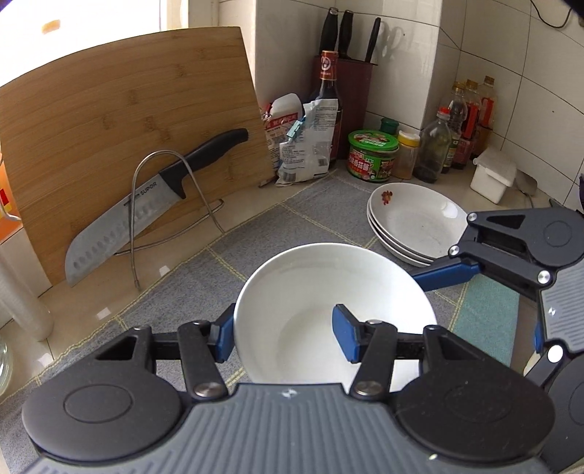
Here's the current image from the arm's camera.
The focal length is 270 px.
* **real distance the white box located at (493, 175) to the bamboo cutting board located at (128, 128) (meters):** 0.69
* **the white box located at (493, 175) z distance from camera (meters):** 0.48
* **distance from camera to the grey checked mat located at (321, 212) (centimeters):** 44
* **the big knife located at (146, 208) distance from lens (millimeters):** 291
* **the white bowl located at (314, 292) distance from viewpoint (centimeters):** 17
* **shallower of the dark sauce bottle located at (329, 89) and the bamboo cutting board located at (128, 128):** bamboo cutting board
